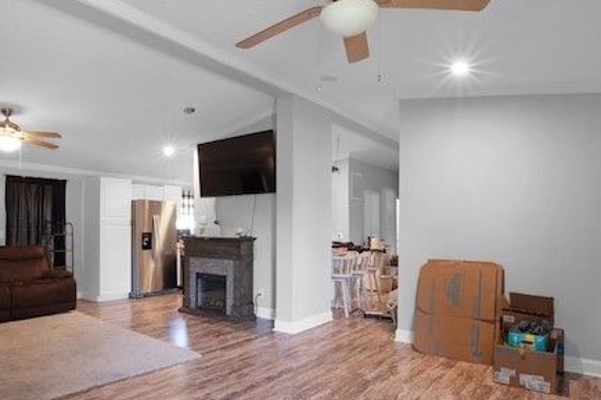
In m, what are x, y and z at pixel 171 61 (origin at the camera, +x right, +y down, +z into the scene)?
(-1.31, -1.38, 4.06)

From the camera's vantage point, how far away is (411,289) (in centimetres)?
441

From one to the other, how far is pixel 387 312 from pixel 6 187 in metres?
6.36

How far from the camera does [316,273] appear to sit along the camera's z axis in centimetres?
509

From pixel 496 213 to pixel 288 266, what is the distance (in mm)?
2124

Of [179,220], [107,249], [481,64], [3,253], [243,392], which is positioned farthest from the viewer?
[179,220]

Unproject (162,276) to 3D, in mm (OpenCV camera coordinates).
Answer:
(-2470, 1363, 7004)

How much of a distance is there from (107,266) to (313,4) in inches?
209

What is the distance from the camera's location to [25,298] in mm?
4904

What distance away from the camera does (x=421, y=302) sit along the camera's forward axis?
4.07 meters

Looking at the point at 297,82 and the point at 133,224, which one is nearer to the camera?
the point at 297,82

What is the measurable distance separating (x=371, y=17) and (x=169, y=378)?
9.42 feet

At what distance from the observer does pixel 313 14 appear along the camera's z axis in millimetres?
2335

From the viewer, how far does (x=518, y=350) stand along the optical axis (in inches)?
131

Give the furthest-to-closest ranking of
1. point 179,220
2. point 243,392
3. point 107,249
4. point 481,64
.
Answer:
point 179,220 → point 107,249 → point 481,64 → point 243,392

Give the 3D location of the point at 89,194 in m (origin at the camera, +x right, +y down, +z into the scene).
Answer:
(-3.56, -0.10, 6.53)

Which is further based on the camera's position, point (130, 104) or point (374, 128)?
point (374, 128)

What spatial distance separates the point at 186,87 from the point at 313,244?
239 centimetres

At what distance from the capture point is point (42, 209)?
22.1 ft

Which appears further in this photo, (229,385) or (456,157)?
(456,157)

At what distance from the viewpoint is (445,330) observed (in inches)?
155

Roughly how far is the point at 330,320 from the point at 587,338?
251 cm

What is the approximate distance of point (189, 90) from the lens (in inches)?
188
